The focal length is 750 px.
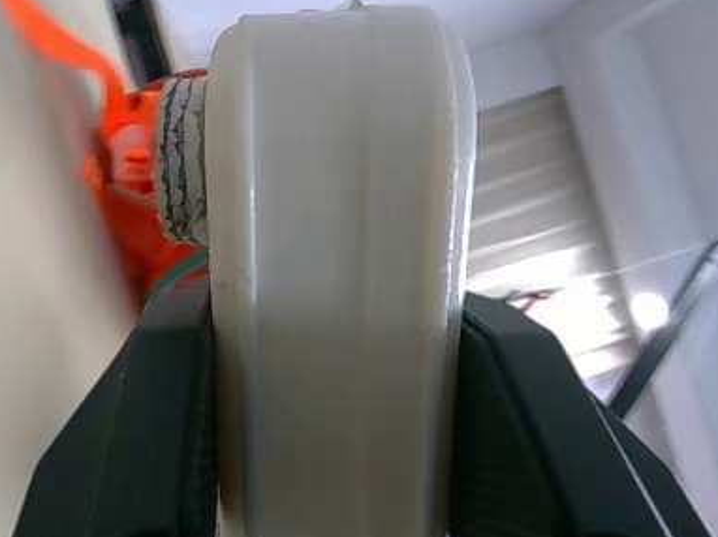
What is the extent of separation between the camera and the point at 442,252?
7.4 centimetres

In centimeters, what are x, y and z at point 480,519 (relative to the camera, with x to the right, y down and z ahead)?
(1.1, 2.4, 7.4)

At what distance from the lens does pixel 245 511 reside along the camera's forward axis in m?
0.08

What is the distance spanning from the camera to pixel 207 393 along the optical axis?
0.222 feet

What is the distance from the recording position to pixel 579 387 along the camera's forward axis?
0.229 ft

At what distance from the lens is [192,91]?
0.08 meters

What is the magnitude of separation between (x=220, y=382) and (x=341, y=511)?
0.02 meters

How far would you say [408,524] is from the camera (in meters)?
0.08

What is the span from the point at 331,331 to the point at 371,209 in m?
0.01

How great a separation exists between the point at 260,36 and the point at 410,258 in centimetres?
2.7

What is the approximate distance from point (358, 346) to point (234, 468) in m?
0.02

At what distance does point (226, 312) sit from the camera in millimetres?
74

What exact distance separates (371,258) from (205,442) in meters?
0.02

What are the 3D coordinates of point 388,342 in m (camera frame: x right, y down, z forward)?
(0.003, 0.007, 0.075)

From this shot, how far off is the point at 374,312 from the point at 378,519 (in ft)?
0.08

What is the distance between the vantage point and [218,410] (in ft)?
0.25

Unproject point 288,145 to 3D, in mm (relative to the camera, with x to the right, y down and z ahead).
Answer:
(-7, -12, 72)

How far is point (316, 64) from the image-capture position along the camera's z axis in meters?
0.07
